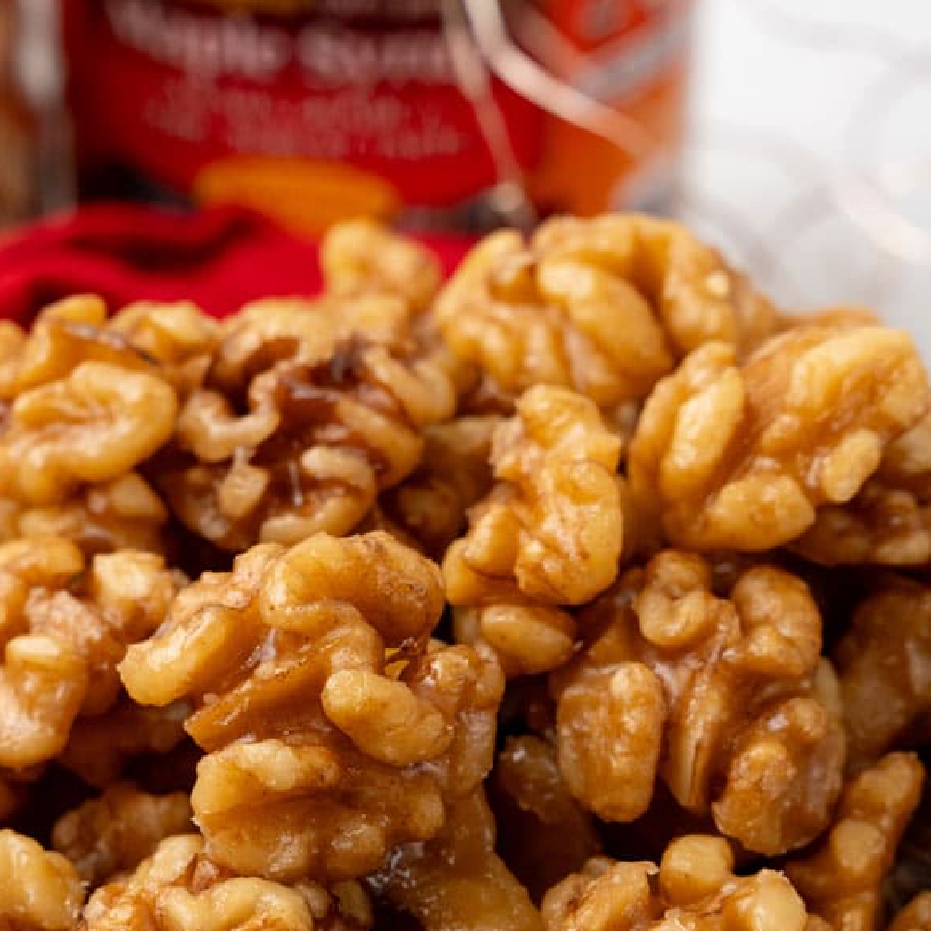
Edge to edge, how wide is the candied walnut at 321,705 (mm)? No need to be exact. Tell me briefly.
In reality, the candied walnut at 321,705 is 28 millimetres wide.

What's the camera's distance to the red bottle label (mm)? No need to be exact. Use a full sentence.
The red bottle label lies at roughly 519 millimetres from the camera.

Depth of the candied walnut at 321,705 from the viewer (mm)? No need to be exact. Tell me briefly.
The depth of the candied walnut at 321,705 is 341 millimetres.

